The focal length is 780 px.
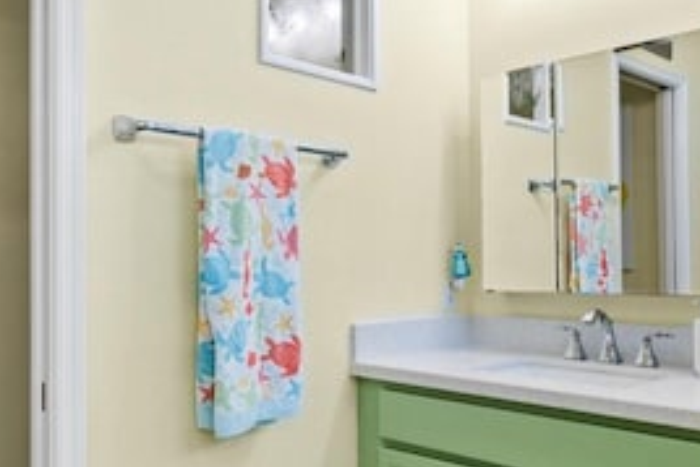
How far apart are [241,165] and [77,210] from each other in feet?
1.23

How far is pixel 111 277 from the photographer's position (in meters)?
1.61

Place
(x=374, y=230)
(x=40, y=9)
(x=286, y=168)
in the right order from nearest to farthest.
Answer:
(x=40, y=9) → (x=286, y=168) → (x=374, y=230)

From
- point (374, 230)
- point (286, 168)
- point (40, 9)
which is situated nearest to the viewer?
point (40, 9)

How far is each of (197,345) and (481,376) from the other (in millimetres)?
660

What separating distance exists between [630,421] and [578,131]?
965 mm

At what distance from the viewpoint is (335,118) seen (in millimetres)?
2096

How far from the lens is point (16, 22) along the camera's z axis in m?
2.59

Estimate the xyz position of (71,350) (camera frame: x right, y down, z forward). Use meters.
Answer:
(-0.55, 0.23, 1.52)

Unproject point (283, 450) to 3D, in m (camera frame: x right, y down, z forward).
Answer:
(-0.17, 0.54, 1.92)

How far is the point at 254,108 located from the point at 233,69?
0.11m

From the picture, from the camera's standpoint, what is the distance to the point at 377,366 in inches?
80.4

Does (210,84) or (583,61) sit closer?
(210,84)

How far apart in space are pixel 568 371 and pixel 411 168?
2.43ft

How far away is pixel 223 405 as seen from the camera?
5.55ft

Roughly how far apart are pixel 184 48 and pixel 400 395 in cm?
100

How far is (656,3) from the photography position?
6.90 ft

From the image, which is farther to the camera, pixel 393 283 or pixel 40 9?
pixel 393 283

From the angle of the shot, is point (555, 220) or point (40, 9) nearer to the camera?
point (40, 9)

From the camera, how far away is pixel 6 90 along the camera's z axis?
2561 millimetres

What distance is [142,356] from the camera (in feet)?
5.45

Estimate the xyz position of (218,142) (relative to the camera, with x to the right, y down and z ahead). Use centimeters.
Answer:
(-29, -20, 170)

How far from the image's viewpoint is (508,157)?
2.36 metres
